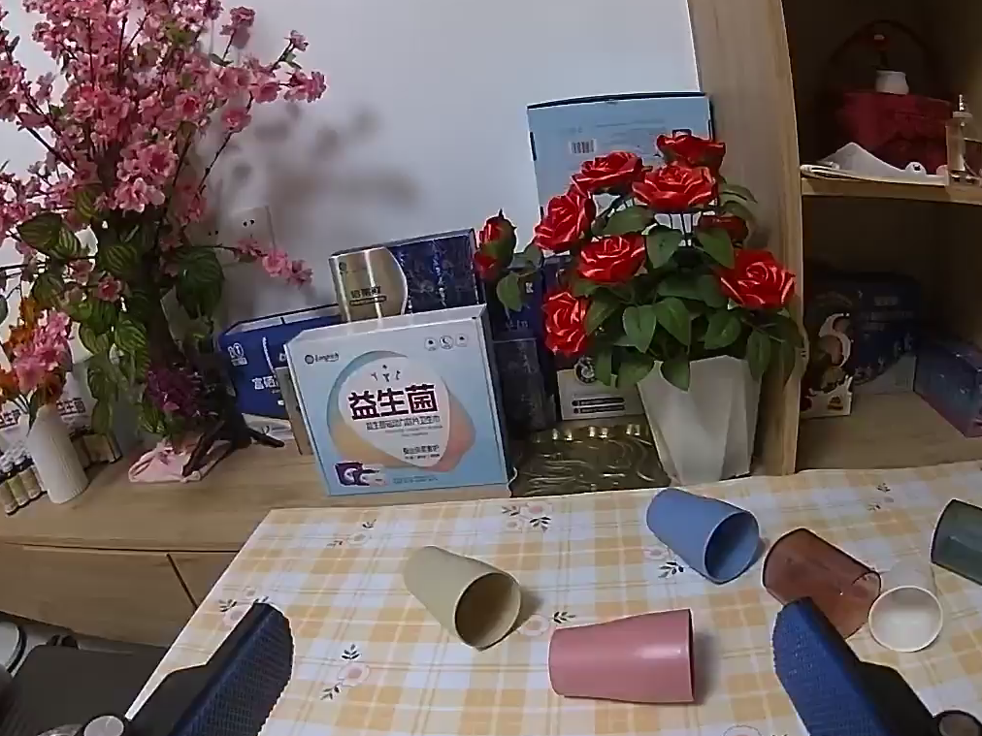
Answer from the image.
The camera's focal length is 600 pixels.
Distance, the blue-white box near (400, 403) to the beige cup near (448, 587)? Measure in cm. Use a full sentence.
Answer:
The vector from the blue-white box near (400, 403) to the beige cup near (448, 587) has a length of 34.9 centimeters.
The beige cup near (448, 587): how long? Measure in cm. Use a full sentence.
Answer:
End to end, the beige cup near (448, 587) spans about 11.8 centimeters.
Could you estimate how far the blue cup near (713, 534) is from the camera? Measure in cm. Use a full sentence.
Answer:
The blue cup near (713, 534) lies at roughly 56.9 centimeters from the camera.
